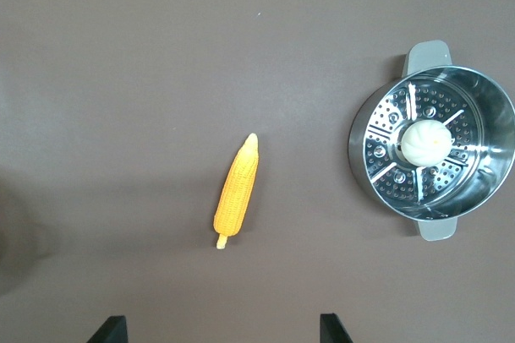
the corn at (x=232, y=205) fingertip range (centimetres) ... 39.8
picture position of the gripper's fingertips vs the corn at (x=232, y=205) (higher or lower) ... lower
